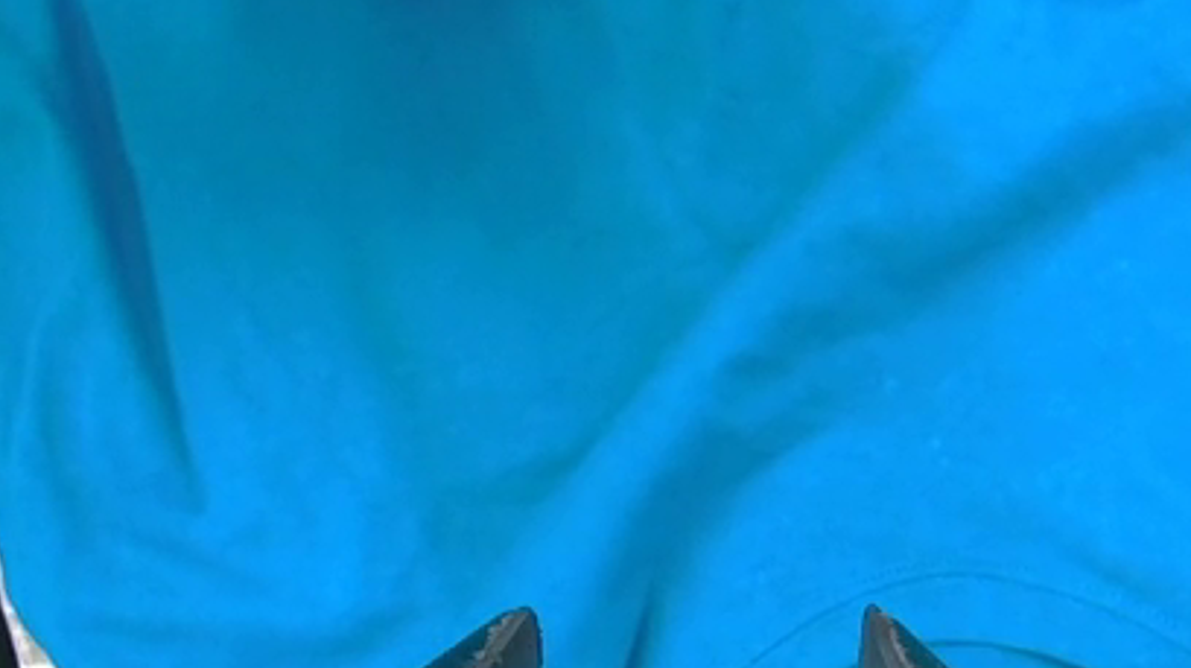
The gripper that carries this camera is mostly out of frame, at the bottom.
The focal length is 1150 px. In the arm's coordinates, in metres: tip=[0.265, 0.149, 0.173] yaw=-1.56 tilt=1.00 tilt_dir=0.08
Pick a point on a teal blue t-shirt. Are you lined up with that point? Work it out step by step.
Teal blue t-shirt: pixel (696, 231)
Where the gripper would land, going straight down: (785, 644)
Offset right in the picture ≈ -0.025 m
Offset up in the picture ≈ 0.115 m
Picture right, in the arm's axes = (cos(yaw), sin(yaw)) = (cos(-1.56), sin(-1.56)) = (0.011, -1.000)
Picture up, in the arm's axes = (-sin(yaw), cos(yaw)) = (1.000, 0.011)
Move = offset right × picture right + offset up × picture up = -0.025 × (0.011, -1.000) + 0.115 × (1.000, 0.011) = (0.115, 0.026) m
New position = tip + move = (0.265, 0.149) + (0.115, 0.026) = (0.380, 0.175) m
Distance to move = √(0.115² + 0.026²) = 0.118 m
Lined up (within 0.02 m)? 0.118 ≥ 0.02, so no
